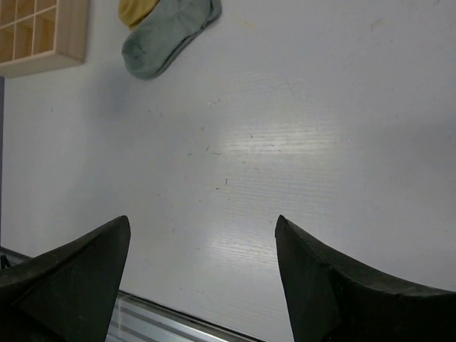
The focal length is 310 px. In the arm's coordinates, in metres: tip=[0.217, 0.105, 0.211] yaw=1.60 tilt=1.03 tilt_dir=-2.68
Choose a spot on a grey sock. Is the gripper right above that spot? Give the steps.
Grey sock: pixel (176, 21)
Going straight down, the gripper lands at: (324, 206)
Error right in the picture ~ -0.187 m
Error up in the picture ~ 0.247 m
Picture right, in the arm's axes = (cos(yaw), sin(yaw)) = (cos(1.60), sin(1.60)) = (-0.029, 1.000)
Picture up, in the arm's axes = (-sin(yaw), cos(yaw)) = (-1.000, -0.029)
Move = error right * picture right + error up * picture up = -0.187 * (-0.029, 1.000) + 0.247 * (-1.000, -0.029) = (-0.242, -0.194) m
Goal = tip + move = (0.217, 0.105) + (-0.242, -0.194) = (-0.025, -0.089) m
Length of the move = sqrt((-0.242)**2 + (-0.194)**2) = 0.310 m
Lined up (within 0.02 m)? 0.310 >= 0.02, so no
